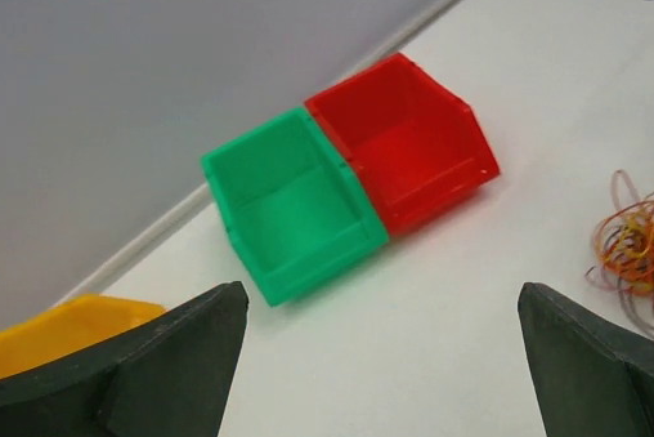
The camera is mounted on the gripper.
The yellow bin at (86, 320) lies ahead of the gripper tips, along the gripper axis, by 14 centimeters.
The glossy plastic red bin at (413, 145) lies ahead of the gripper tips, along the gripper axis, by 34 centimeters.
To reach the glossy plastic red bin at (413, 145), the hand has to go right.
Seen from the wrist camera, the yellow bin at (86, 320) is offset from the fingertips by 27 centimeters to the left.
